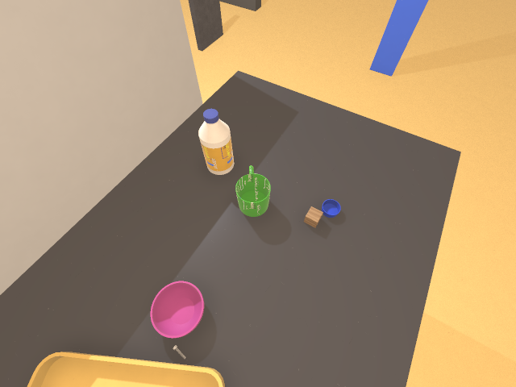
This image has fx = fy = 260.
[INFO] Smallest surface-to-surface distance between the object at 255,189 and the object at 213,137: 52mm
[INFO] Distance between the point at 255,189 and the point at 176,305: 292mm
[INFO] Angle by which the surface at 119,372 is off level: 0 deg
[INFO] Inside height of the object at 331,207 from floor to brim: 15mm
